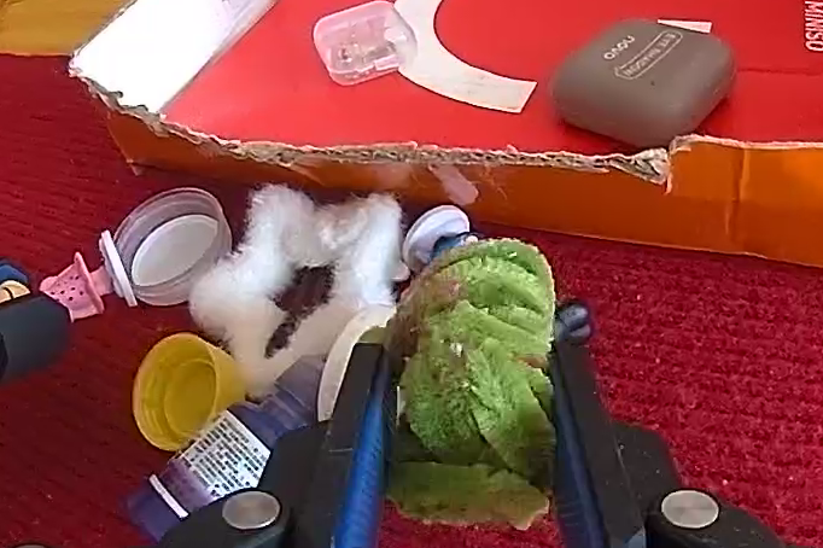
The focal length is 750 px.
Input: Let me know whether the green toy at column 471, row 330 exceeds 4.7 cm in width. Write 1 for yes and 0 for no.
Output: 0
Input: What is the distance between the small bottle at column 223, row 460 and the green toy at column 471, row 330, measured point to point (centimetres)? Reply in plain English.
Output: The green toy at column 471, row 330 lies at a distance from the small bottle at column 223, row 460 of about 7.5 cm.
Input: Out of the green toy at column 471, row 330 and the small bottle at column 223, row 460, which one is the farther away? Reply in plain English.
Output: Comparing the small bottle at column 223, row 460 and the green toy at column 471, row 330, the more distant object is the small bottle.
